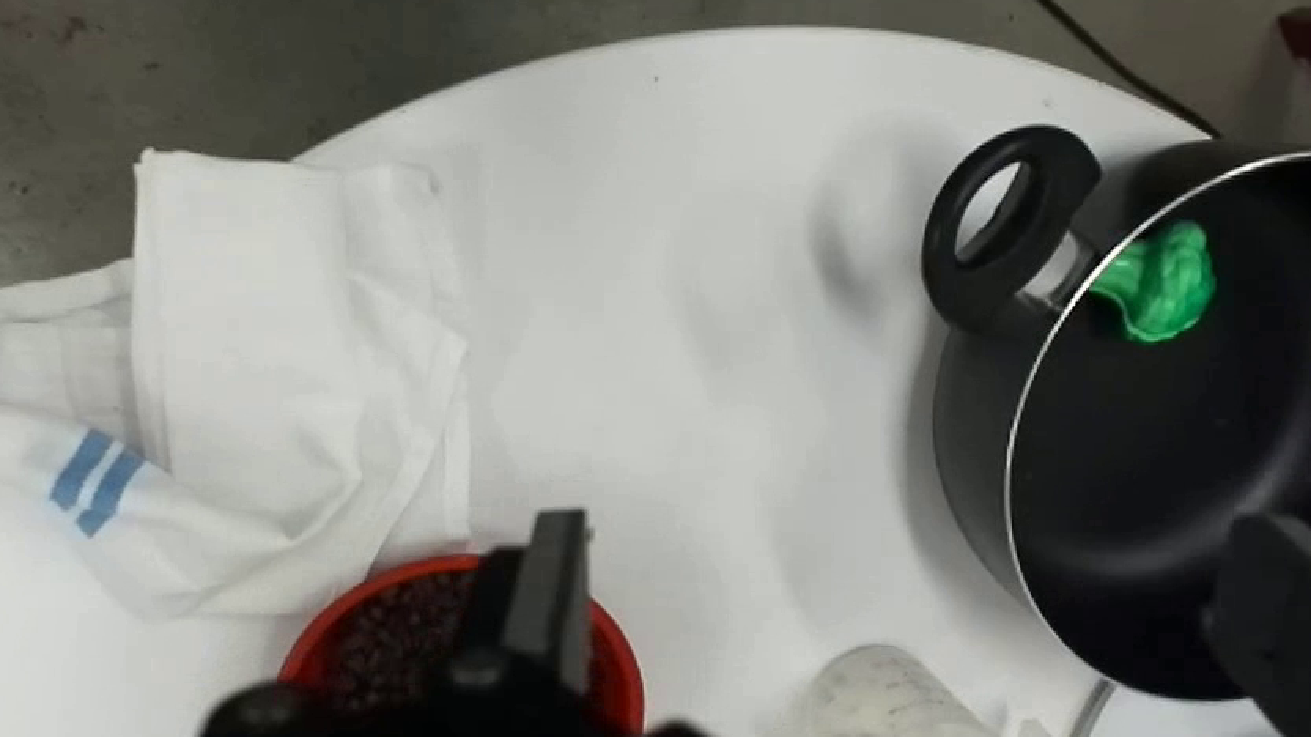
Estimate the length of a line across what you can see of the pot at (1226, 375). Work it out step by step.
Physical size: about 24.8 cm
Edge pixels: (1203, 697), (1244, 146)
Size in pixels = sqrt((1244 - 1203)^2 + (697 - 146)^2) = 553 px
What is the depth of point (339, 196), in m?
0.500
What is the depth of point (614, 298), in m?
0.538
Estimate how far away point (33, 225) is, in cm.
138.6
